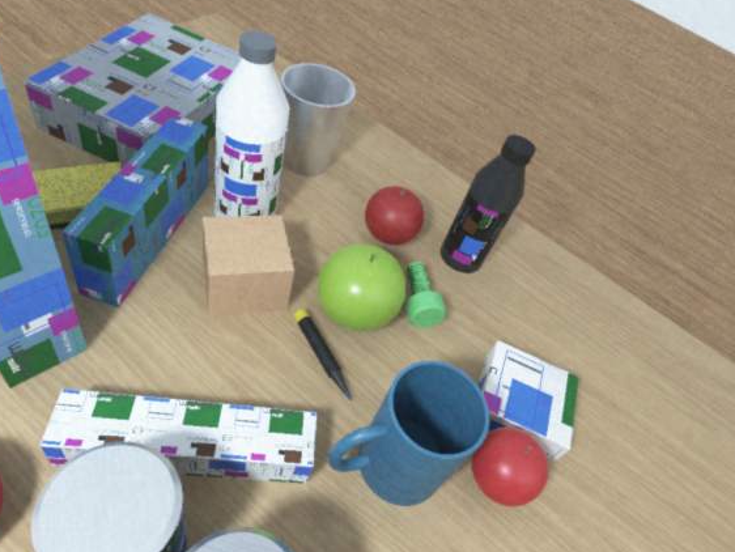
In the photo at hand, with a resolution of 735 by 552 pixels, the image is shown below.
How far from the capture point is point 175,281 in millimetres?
527

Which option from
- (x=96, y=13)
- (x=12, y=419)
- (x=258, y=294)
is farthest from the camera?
(x=96, y=13)

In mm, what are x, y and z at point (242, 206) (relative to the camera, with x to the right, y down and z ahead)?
(-125, -70, 551)

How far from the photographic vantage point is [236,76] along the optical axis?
466mm

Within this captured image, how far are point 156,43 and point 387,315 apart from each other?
1.462 ft

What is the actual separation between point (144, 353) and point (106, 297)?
0.063m

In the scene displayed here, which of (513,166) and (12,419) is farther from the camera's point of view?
(513,166)

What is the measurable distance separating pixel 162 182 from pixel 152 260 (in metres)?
0.083

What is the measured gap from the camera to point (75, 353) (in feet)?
1.496

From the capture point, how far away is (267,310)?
0.526 metres

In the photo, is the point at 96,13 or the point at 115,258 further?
the point at 96,13

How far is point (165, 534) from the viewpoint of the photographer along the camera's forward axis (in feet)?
0.967

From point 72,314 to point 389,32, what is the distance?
2.645 m

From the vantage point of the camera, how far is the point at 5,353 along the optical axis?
0.401 meters

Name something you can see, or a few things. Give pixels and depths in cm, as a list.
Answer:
- bolt [423, 300]: 53.3 cm
- can [111, 518]: 29.3 cm
- box [187, 434]: 39.9 cm

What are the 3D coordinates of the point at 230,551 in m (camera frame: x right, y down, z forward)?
(-0.073, 0.148, 0.295)

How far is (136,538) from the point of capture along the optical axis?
0.290 m

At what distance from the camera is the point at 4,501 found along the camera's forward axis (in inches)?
15.08
